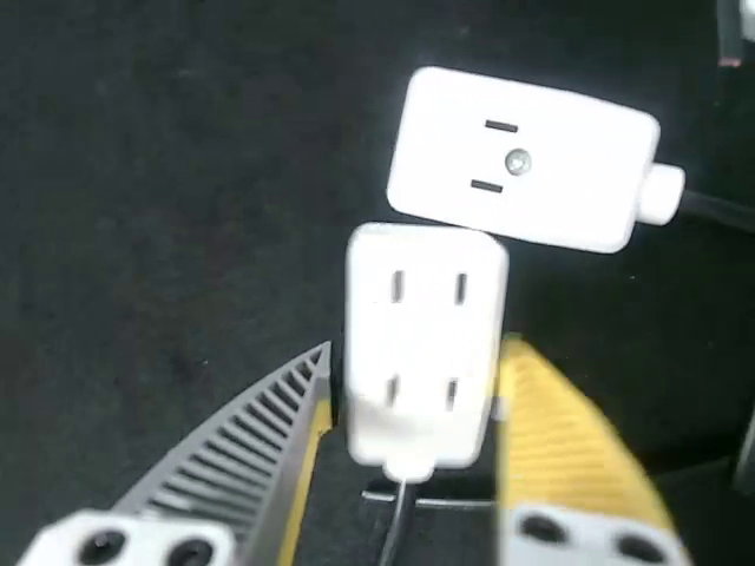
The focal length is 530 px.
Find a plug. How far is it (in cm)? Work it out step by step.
Pixel: (426, 285)
Endpoints: (415, 481), (429, 227)
Size in the image = √((429 - 415)² + (481 - 227)²) = 254 px
Real size ≈ 5.3 cm
Depth = focal length · real size / size in the image = 530 · 5.3 / 254 = 11.1 cm
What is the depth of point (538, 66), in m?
0.115
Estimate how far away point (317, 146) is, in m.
0.123
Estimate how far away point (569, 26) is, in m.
0.113
